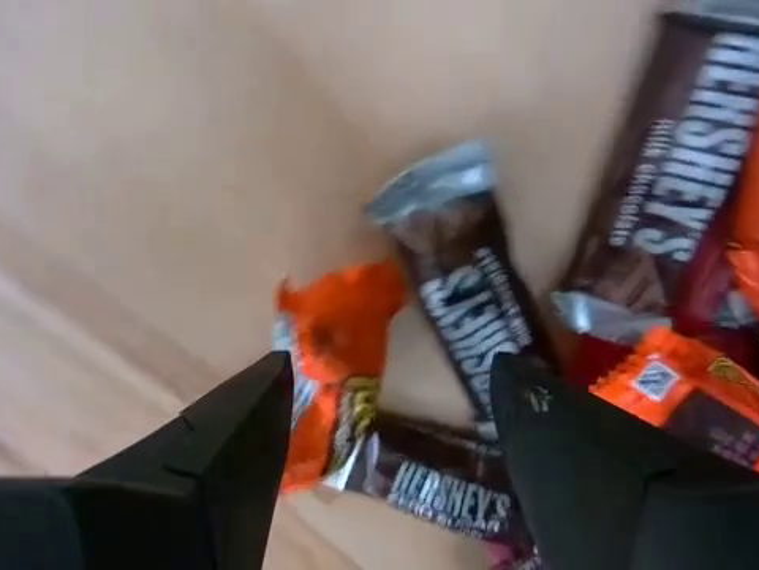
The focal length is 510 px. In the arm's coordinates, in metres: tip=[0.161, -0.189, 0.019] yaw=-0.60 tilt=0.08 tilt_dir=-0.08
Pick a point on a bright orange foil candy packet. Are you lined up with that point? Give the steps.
Bright orange foil candy packet: at (332, 330)
Spot straight below the gripper: (387, 345)
Gap right in the picture ≈ -0.014 m
Gap up in the picture ≈ 0.006 m
Picture right, in the arm's axes = (cos(yaw), sin(yaw)) = (cos(-0.60), sin(-0.60)) = (0.825, -0.565)
Picture up, in the arm's axes = (-sin(yaw), cos(yaw)) = (0.565, 0.825)
Move = gap right × picture right + gap up × picture up = -0.014 × (0.825, -0.565) + 0.006 × (0.565, 0.825) = (-0.008, 0.013) m
New position = tip + move = (0.161, -0.189) + (-0.008, 0.013) = (0.153, -0.176) m
Length of the move = √((-0.008)² + 0.013²) = 0.015 m
Lined up (within 0.02 m)? 0.015 < 0.02, so yes
